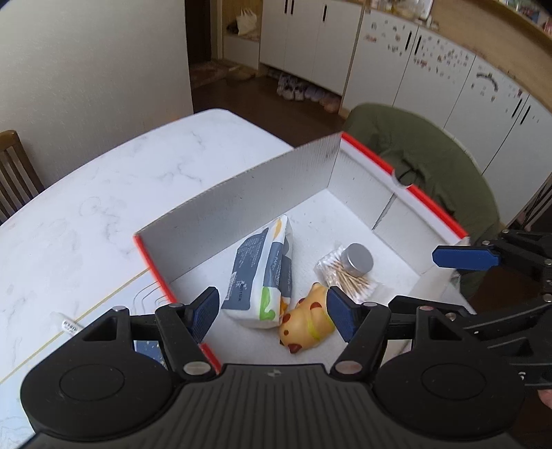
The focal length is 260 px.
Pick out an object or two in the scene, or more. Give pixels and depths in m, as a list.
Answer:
- cotton swabs (348,276): 0.290 m
- yellow toy (307,325): 0.234 m
- tissue pack (260,276): 0.235 m
- silver tin (357,260): 0.287 m
- red-rimmed box (436,212): 0.253 m

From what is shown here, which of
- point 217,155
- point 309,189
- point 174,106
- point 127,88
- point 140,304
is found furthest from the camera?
point 174,106

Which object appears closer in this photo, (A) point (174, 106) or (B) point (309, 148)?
(B) point (309, 148)

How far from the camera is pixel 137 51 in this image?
0.785m

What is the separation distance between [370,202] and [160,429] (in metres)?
0.344

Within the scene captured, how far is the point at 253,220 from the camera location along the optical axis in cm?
32.1

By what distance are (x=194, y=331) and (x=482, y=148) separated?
186.8 cm

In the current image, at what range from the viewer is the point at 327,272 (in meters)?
0.293

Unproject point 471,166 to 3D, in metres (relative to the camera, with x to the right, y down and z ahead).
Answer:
(0.441, -0.143, 0.439)

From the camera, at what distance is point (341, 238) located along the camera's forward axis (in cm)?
34.6

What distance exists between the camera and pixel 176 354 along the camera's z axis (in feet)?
0.211

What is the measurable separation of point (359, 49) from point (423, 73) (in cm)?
49.5

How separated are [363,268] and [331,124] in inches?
73.38

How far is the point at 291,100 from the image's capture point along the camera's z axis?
6.769 ft

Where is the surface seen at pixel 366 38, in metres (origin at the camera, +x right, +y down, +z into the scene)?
(0.642, -1.323, 1.340)

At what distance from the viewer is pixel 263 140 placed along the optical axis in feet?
1.518

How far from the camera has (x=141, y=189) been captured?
1.221 feet

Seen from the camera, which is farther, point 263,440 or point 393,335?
point 393,335
